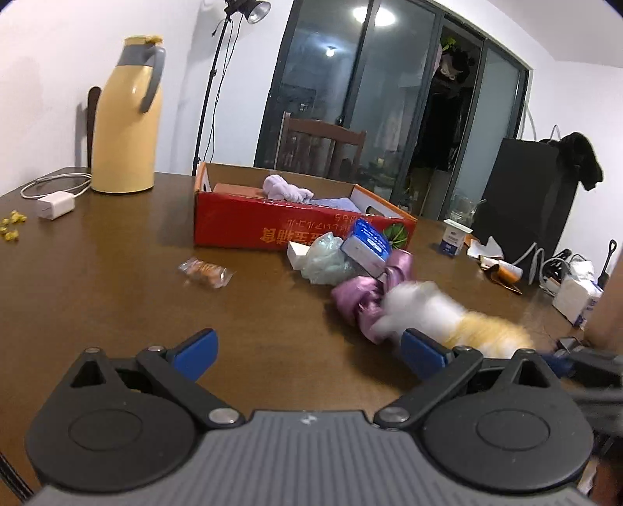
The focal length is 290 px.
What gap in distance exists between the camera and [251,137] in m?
1.865

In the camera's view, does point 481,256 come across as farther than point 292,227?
Yes

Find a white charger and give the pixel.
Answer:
(54, 206)

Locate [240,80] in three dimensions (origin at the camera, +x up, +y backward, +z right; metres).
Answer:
(1.211, -1.654, -0.472)

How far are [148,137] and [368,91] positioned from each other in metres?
2.004

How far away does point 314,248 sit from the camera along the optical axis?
32.6 cm

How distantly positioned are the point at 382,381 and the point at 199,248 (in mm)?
264

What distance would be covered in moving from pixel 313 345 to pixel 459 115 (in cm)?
282.0

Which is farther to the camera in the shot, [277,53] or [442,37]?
[442,37]

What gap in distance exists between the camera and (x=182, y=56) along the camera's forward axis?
1.365 m

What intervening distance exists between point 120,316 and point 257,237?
20.1cm

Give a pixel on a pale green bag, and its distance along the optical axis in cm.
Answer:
(325, 260), 31.6 cm

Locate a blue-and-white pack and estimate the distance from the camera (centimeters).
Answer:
(368,243), 30.2 centimeters

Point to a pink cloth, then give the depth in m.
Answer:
(362,296), 0.262 m

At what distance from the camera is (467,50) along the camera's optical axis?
1991mm

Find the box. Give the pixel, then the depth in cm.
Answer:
(272, 229), 36.7 cm

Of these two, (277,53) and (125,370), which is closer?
(125,370)

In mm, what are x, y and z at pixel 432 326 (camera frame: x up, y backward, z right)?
(-49, -199, 90)

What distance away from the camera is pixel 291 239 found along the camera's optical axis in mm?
380

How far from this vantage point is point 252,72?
64.94 inches

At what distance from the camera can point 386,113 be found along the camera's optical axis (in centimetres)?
206.8

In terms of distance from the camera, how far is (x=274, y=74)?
1724 mm

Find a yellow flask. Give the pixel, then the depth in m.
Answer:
(126, 128), 0.408 m
